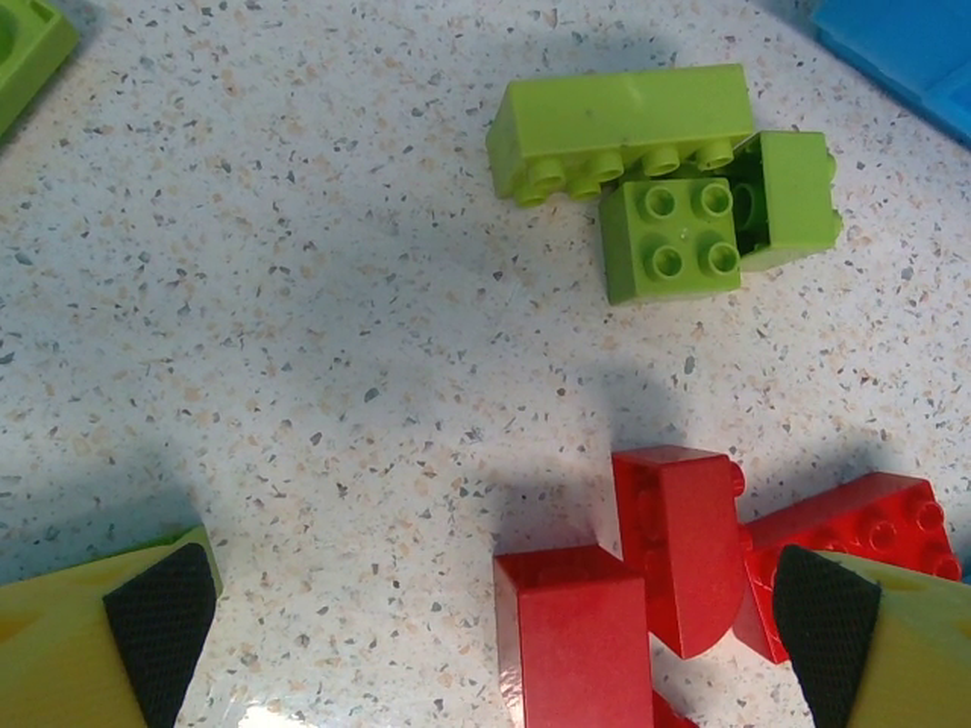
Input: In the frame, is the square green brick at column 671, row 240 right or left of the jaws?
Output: right
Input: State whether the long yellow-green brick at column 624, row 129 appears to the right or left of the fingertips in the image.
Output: right
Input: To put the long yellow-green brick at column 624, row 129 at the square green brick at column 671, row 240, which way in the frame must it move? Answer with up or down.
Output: down
